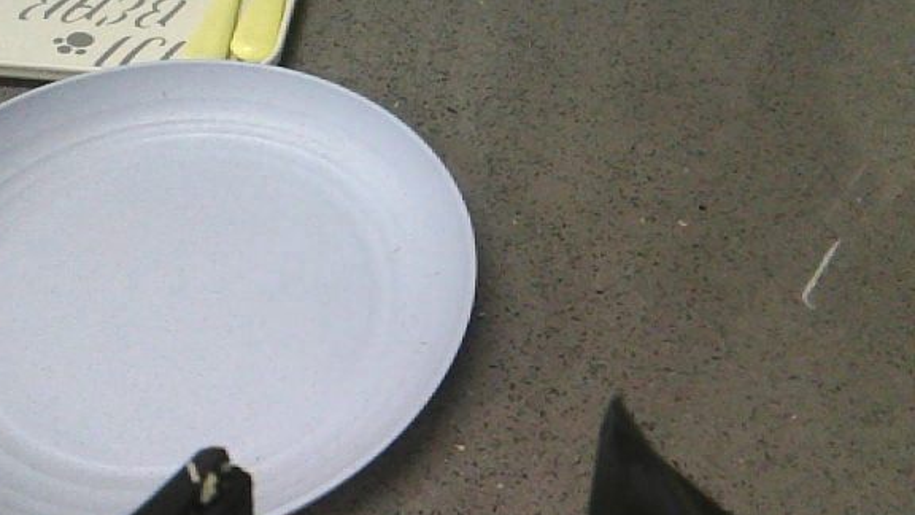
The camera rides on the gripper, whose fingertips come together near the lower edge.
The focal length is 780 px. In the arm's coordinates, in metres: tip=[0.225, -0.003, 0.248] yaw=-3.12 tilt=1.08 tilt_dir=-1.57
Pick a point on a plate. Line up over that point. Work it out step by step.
Plate: pixel (161, 261)
Going straight down, the gripper lands: below the image
Offset right in the image ≈ -0.099 m
Offset up in the image ≈ 0.166 m
Image right, in the arm's axes = (cos(yaw), sin(yaw)) = (cos(-3.12), sin(-3.12)) = (-1.000, -0.022)
Image up, in the arm's axes = (-sin(yaw), cos(yaw)) = (0.022, -1.000)
Move = offset right × image right + offset up × image up = -0.099 × (-1.000, -0.022) + 0.166 × (0.022, -1.000) = (0.103, -0.164) m
Target = tip + move = (0.225, -0.003) + (0.103, -0.164) = (0.328, -0.167) m
Distance to move = √(0.103² + (-0.164)²) = 0.194 m
Already lined up (within 0.02 m)? 0.194 ≥ 0.02, so no
